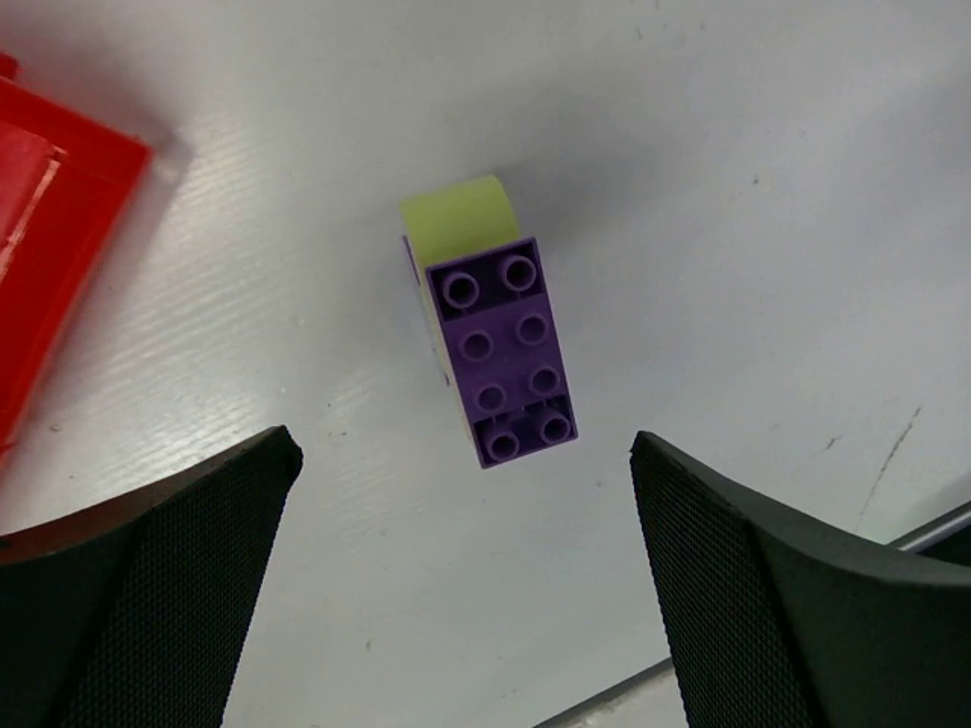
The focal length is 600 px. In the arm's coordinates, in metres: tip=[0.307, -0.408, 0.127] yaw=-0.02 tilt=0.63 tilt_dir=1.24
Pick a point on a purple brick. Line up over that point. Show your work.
Purple brick: pixel (493, 310)
Where the gripper would land: (416, 335)
Offset right in the image: about 0.012 m
Offset up in the image: about 0.029 m
Image right, in the arm's axes = (cos(yaw), sin(yaw)) = (cos(-0.02), sin(-0.02)) = (1.000, -0.020)
Image up, in the arm's axes = (-sin(yaw), cos(yaw)) = (0.020, 1.000)
Move = offset right * image right + offset up * image up = 0.012 * (1.000, -0.020) + 0.029 * (0.020, 1.000) = (0.013, 0.029) m
Goal = tip + move = (0.307, -0.408) + (0.013, 0.029) = (0.320, -0.379) m
Length of the move = sqrt(0.013^2 + 0.029^2) = 0.032 m
Already lined up (within 0.02 m)? 0.032 >= 0.02, so no
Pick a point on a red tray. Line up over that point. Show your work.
Red tray: pixel (72, 170)
Where the gripper would land: (416, 335)
Offset right in the image: about -0.107 m
Offset up in the image: about 0.066 m
Image right, in the arm's axes = (cos(yaw), sin(yaw)) = (cos(-0.02), sin(-0.02)) = (1.000, -0.020)
Image up, in the arm's axes = (-sin(yaw), cos(yaw)) = (0.020, 1.000)
Move = offset right * image right + offset up * image up = -0.107 * (1.000, -0.020) + 0.066 * (0.020, 1.000) = (-0.106, 0.068) m
Goal = tip + move = (0.307, -0.408) + (-0.106, 0.068) = (0.201, -0.340) m
Length of the move = sqrt((-0.106)^2 + 0.068^2) = 0.126 m
Already lined up (within 0.02 m)? 0.126 >= 0.02, so no
